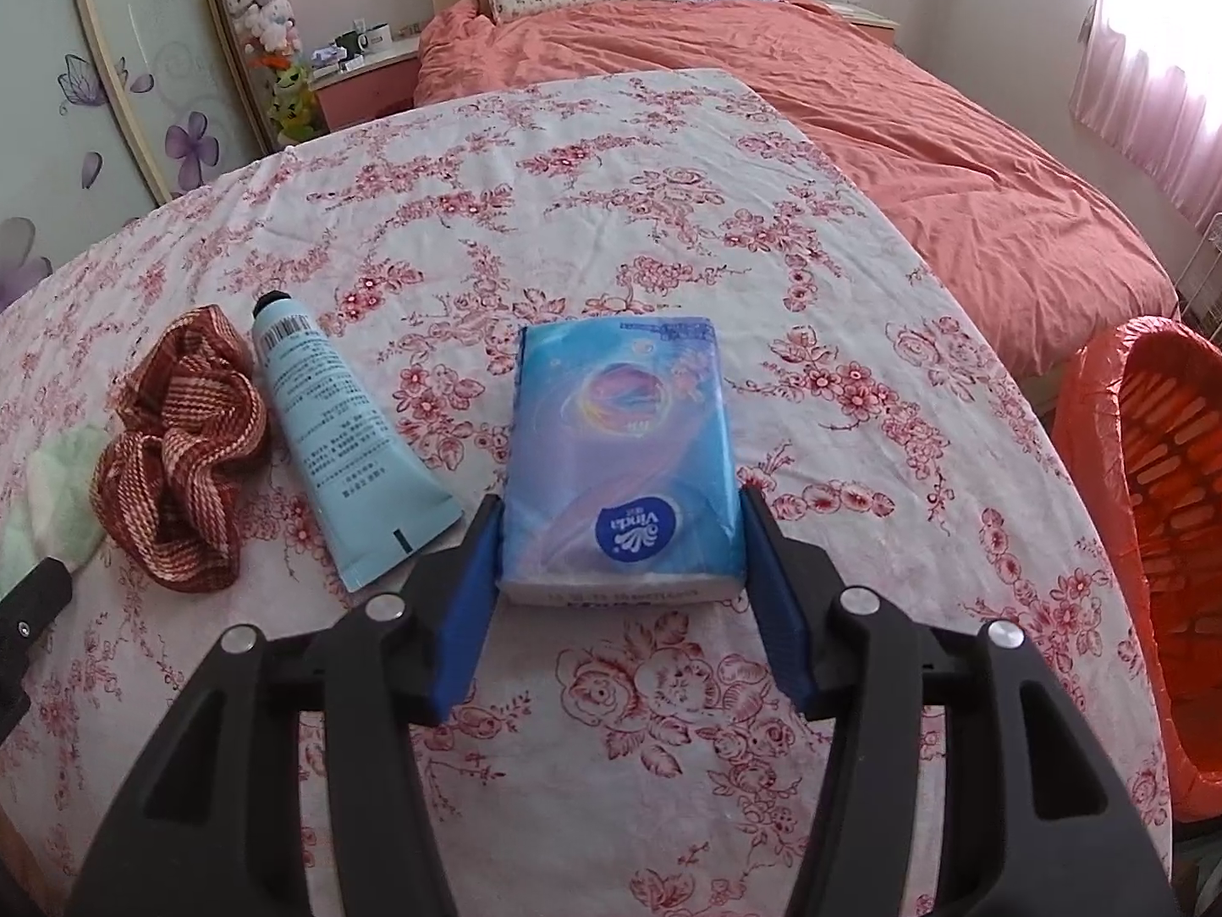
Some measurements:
Q: To help a person at the camera spot the blue tissue pack, should I tell them it's left or right of the scrunchie?
[A] left
[B] right
A: B
Q: Which way would a fan aimed from the blue tissue pack at the scrunchie push the air, left or right as seen by the camera?
[A] right
[B] left
A: B
